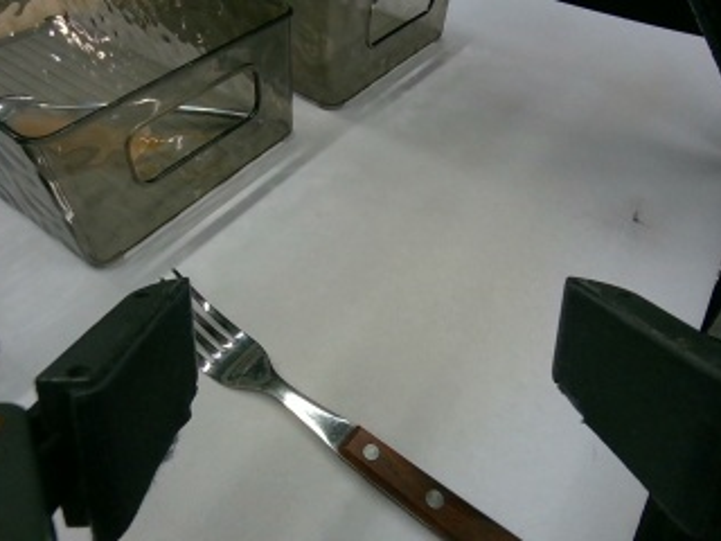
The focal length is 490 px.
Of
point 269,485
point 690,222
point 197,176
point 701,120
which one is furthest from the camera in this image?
point 701,120

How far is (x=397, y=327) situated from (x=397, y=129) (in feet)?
0.505

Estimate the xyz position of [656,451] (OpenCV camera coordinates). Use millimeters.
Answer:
(45, 28, 77)

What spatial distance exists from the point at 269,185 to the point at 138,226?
77 mm

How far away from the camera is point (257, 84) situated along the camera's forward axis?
0.258 m

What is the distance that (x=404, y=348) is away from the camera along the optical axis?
21.8 centimetres

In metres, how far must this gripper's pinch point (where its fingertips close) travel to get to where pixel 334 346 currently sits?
0.107

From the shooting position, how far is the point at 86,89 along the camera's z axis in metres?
0.326

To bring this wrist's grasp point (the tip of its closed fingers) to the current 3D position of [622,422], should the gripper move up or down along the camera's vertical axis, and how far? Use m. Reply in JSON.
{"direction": "down", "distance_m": 0.018}

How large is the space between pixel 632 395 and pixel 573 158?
26.5 cm

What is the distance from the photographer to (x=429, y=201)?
280 mm

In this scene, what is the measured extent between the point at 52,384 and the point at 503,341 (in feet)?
0.632

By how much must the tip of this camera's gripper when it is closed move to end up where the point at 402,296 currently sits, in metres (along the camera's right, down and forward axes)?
(0.016, 0.005, 0.122)

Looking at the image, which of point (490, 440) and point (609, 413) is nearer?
point (609, 413)

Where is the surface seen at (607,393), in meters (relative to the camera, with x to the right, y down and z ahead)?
(0.043, 0.021, 0.087)

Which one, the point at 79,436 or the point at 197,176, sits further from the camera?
the point at 197,176

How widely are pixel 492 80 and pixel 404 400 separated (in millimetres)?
269

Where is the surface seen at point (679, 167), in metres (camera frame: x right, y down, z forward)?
(0.200, -0.065, 0.315)

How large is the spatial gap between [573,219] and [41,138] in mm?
260

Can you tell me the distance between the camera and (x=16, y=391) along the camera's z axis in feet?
0.630

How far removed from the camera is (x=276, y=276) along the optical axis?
0.785ft

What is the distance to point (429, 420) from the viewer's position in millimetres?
197

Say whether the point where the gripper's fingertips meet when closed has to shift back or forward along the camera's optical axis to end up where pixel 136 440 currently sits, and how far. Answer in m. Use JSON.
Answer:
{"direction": "back", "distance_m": 0.042}

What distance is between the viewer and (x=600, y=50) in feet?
1.340

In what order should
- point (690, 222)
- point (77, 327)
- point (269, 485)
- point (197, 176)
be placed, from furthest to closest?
point (690, 222)
point (197, 176)
point (77, 327)
point (269, 485)

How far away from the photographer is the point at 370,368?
21.1 cm

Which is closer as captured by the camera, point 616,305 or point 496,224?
point 616,305
